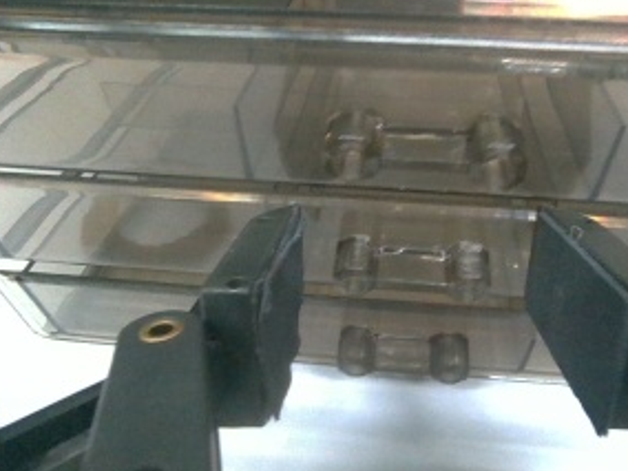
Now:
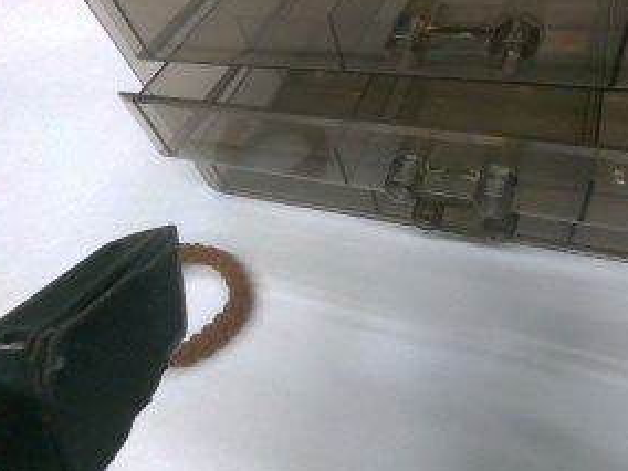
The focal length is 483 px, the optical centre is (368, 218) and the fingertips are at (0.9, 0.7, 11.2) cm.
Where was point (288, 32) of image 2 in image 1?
[168, 126]
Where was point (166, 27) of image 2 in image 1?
out of view
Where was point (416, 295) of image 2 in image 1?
[341, 457]
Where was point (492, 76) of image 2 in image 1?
[473, 189]
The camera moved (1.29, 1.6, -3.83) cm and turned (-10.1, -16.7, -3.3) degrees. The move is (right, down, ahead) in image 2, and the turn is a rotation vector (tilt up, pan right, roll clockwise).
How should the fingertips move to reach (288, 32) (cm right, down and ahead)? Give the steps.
In image 1: (168, 126)
Lens distortion: small
Without the rotation = (168, 126) rotated by (10.1, 16.7, 3.3) degrees = (321, 36)
Parallax in x = 321 − 288 = 33 px
Pixels from centre = 321 − 368 = -47 px
Depth = (focal length × move right − pixels from centre × move ahead) ÷ parallax = (483 × 1.29 − (-47) × (-3.83)) ÷ 33 = (623.07 − 180.01) ÷ 33 = 443.06 ÷ 33 = 13.4 cm
Right of the camera = (x − centre x) × depth ÷ focal length = (288 − 368) × 13.4 ÷ 483 = -2.2 cm
Down from the camera = (y − centre y) × depth ÷ focal length = (32 − 218) × 13.4 ÷ 483 = -5.2 cm
From the fingertips = (right, down, depth) − fingertips = (-2.2, -5.2, 13.4) − (0.9, 0.7, 11.2) = (-3.1, -5.9, 2.2) cm
Between the fingers? no
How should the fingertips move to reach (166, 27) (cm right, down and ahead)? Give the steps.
In image 1: out of view, so can't triangulate
Depth ≈ 14.7 cm
Right of the camera = (x − centre x) × depth ÷ focal length = (166 − 368) × 14.7 ÷ 483 = -6.1 cm
Down from the camera = (y − centre y) × depth ÷ focal length = (27 − 218) × 14.7 ÷ 483 = -5.8 cm
From the fingertips = (right, down, depth) − fingertips = (-6.1, -5.8, 14.7) − (0.9, 0.7, 11.2) = (-7.0, -6.5, 3.5) cm
Between the fingers? no
